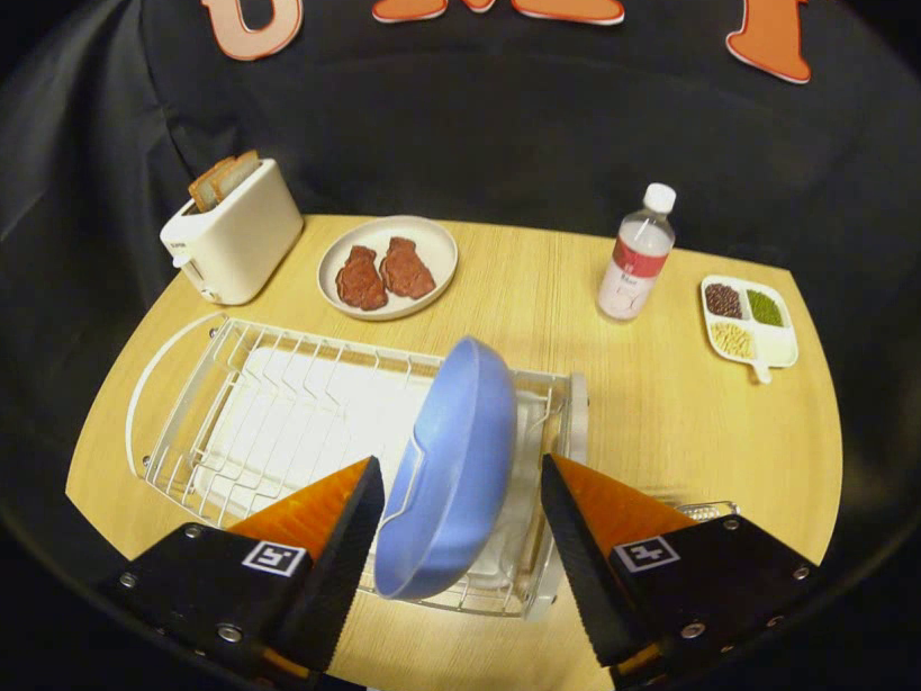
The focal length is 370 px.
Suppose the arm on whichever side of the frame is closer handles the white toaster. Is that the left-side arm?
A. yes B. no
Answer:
A
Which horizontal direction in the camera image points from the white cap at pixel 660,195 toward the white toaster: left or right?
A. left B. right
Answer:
A
